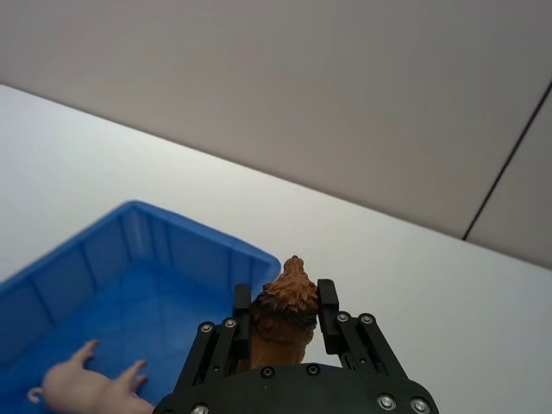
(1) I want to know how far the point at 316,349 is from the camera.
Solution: Its depth is about 0.32 m.
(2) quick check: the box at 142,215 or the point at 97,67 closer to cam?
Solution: The box at 142,215 is in front.
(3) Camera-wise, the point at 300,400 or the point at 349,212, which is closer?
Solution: The closer one is the point at 300,400.
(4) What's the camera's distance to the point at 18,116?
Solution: Maybe 0.63 m.
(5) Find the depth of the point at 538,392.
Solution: I'd estimate 0.30 m.
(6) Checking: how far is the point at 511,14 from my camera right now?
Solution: Roughly 0.33 m.
